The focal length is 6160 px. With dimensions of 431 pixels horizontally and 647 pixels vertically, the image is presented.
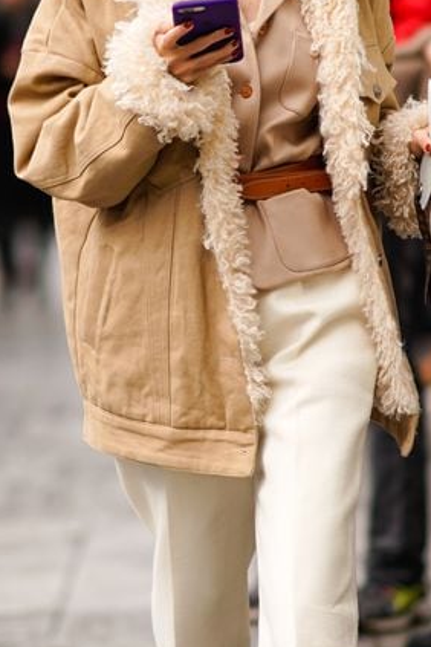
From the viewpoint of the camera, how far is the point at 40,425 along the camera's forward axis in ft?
78.5

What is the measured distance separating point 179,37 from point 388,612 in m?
6.09

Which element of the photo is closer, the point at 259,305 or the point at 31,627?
the point at 259,305

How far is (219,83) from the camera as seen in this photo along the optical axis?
31.2ft

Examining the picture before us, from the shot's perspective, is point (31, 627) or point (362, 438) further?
point (31, 627)

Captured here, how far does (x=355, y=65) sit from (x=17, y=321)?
23.4m

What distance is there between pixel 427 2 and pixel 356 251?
4.55 meters

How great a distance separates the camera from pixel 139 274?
9719 mm

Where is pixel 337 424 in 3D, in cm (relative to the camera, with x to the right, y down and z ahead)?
(19, 16, 964)

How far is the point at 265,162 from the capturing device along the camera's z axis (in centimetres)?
980

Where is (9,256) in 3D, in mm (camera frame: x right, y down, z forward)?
(-1203, -394, 36062)

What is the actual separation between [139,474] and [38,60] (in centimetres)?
72

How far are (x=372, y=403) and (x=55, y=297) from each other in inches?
1058

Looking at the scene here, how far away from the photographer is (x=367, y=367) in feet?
32.1

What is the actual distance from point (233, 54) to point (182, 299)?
1.63 ft

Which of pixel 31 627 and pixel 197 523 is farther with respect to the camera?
pixel 31 627

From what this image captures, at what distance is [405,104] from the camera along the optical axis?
10373mm

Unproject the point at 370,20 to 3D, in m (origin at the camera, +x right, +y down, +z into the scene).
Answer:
(0.25, -0.49, 10.07)

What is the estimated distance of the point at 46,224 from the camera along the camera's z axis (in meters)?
36.0

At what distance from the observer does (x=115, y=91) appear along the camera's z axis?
943 centimetres

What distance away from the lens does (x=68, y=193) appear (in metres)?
9.53
